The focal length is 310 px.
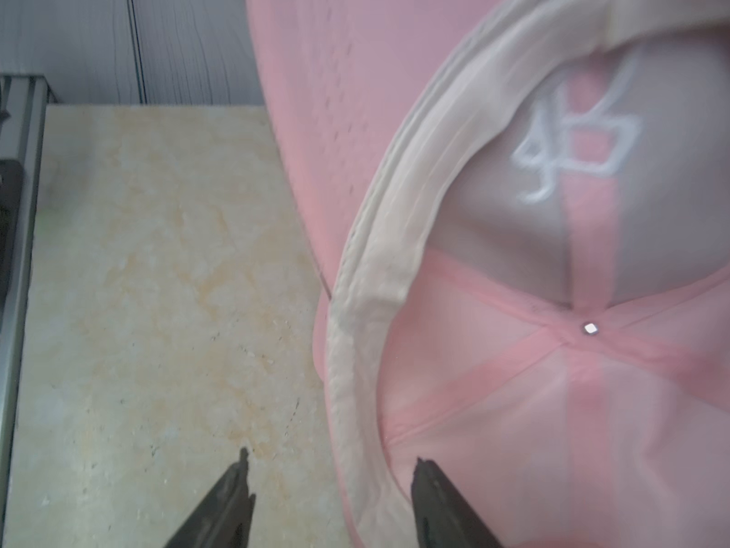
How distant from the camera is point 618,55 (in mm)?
100

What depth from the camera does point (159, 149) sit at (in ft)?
1.41

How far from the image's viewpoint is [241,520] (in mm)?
72

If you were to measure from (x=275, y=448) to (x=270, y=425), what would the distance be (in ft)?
0.06

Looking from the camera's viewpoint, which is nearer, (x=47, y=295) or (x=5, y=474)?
(x=5, y=474)

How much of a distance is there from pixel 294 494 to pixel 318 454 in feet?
0.12

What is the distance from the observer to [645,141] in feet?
0.36

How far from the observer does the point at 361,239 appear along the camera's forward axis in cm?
10.0

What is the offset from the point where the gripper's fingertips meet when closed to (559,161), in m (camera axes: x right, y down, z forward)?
(0.075, -0.091, 0.023)

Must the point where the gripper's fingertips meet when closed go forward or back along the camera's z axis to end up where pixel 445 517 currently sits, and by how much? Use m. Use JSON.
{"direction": "back", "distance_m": 0.026}

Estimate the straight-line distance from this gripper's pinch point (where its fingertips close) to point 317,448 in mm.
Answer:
201

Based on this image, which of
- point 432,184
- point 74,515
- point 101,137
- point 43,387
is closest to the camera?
point 432,184

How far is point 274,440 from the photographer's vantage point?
26.1 centimetres

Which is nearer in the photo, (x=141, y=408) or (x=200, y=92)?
(x=141, y=408)

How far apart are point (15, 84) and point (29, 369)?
1.456 ft

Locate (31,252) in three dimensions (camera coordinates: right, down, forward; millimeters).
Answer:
(-363, -23, 299)

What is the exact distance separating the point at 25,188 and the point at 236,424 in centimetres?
37.4

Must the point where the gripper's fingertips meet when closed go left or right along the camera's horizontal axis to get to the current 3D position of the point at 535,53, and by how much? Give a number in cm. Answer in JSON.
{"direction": "right", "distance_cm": 5.6}

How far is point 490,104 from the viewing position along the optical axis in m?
0.10

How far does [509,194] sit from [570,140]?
0.073ft

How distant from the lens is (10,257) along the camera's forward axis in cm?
28.0

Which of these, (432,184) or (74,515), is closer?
(432,184)

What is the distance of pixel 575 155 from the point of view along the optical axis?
4.47 inches

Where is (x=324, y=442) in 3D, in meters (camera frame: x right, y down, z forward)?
(-0.038, 0.144, 0.272)

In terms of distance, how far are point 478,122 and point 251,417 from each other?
0.27 meters

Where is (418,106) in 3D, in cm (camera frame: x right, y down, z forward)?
(1.5, -4.7, 9.8)

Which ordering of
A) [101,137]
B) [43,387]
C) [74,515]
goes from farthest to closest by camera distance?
[101,137], [43,387], [74,515]
